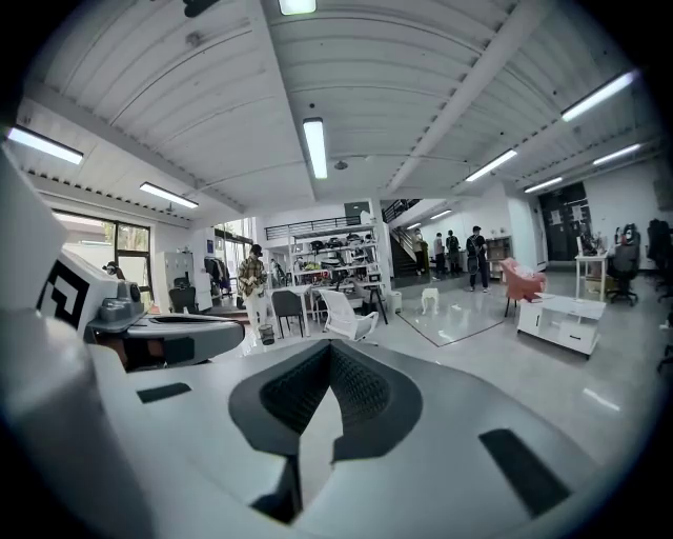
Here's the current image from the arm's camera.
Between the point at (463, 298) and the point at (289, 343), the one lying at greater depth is the point at (463, 298).
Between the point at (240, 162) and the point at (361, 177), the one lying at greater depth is the point at (361, 177).
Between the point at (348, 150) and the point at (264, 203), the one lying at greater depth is the point at (264, 203).
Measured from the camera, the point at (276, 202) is 3.8m away.
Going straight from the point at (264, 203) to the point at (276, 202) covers 0.3m.
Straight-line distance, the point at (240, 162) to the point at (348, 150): 1.8m.
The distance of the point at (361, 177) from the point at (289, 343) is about 3.5m.
